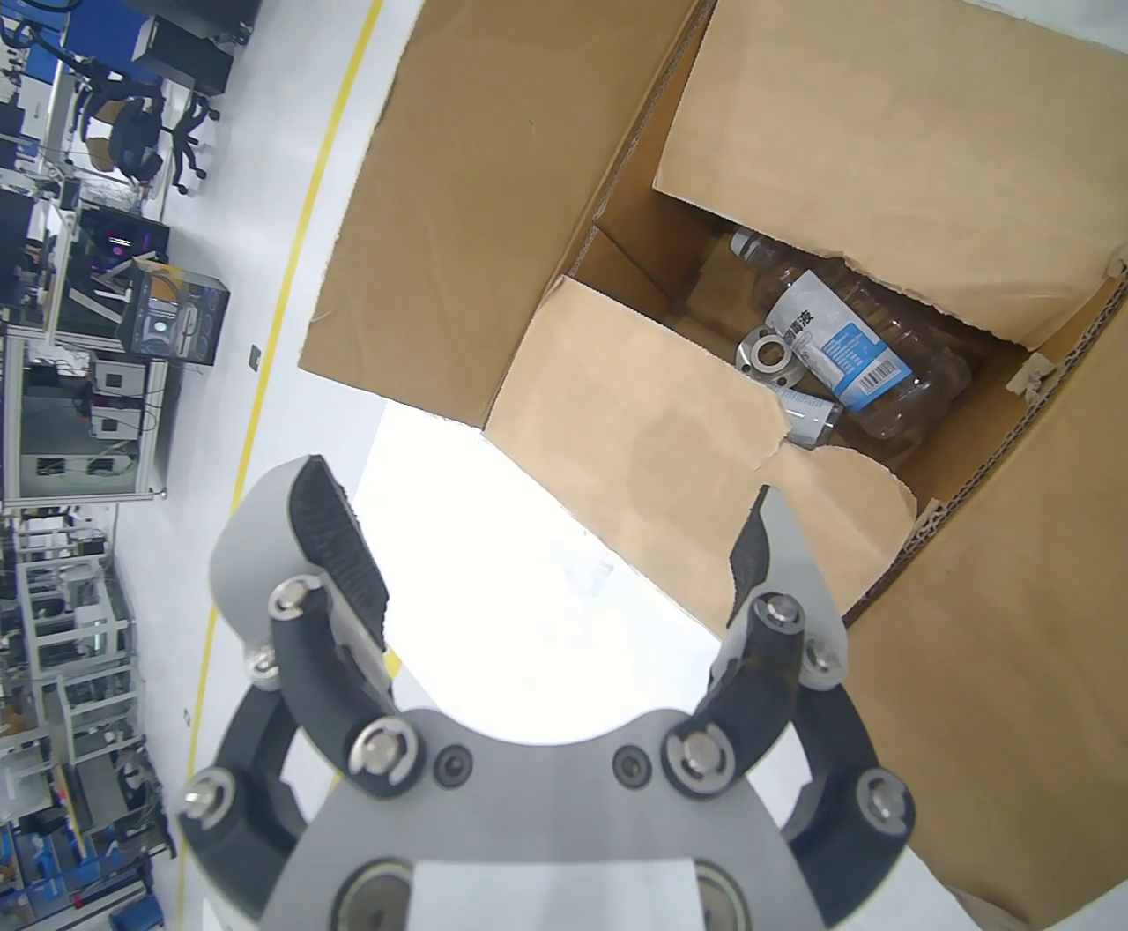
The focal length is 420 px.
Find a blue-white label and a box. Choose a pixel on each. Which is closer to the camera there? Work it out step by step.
Blue-white label: at (832, 340), depth ≈ 27.3 cm
Box: at (989, 648), depth ≈ 15.5 cm
Compare the depths: 15.5 < 27.3
Closer to the camera: box
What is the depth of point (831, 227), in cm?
21.2
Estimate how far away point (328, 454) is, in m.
1.744
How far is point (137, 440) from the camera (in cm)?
256.9
